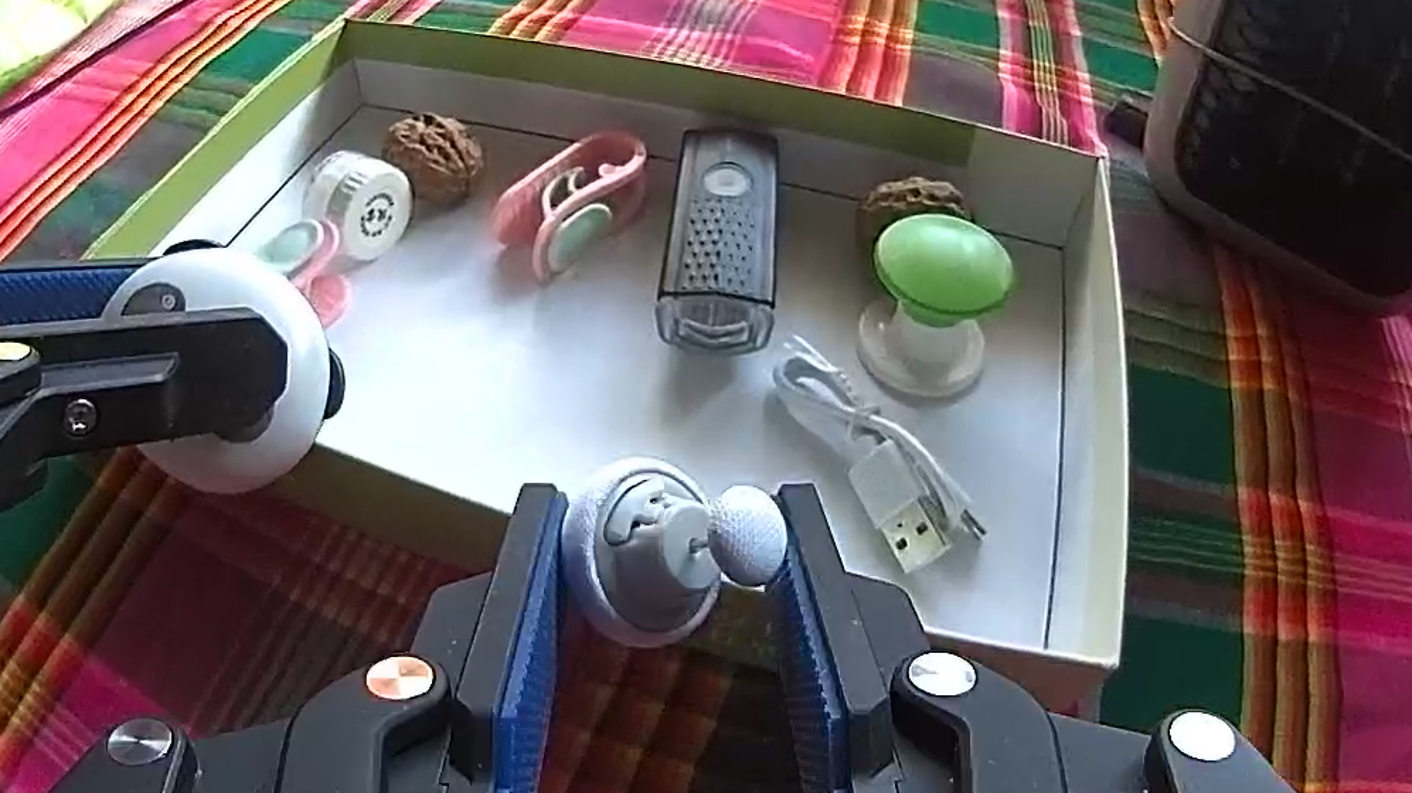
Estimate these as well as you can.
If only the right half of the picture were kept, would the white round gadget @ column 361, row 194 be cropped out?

Yes

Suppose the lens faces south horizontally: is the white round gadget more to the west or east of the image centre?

East

